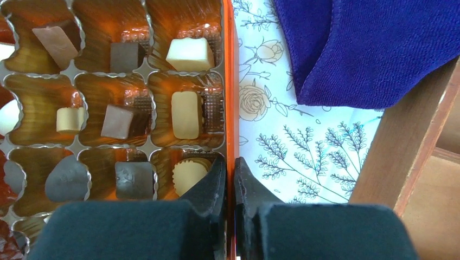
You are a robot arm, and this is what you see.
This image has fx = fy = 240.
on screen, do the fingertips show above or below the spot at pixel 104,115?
In the 2D image, the fingertips are below the spot at pixel 104,115.

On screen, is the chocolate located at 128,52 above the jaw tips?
Yes.

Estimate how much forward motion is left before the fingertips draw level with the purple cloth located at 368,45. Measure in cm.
Counting only the direction the gripper points, the purple cloth located at 368,45 is ahead of the jaw tips by 4.4 centimetres.

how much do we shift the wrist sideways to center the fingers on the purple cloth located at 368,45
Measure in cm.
Taken left-right from the claw, the purple cloth located at 368,45 is located 8.0 centimetres right.

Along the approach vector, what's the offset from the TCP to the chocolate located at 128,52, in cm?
Along the tool axis, the chocolate located at 128,52 sits beyond the tool tip by 5.9 centimetres.

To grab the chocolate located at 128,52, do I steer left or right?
Relative to my fingers, the chocolate located at 128,52 is on my left.

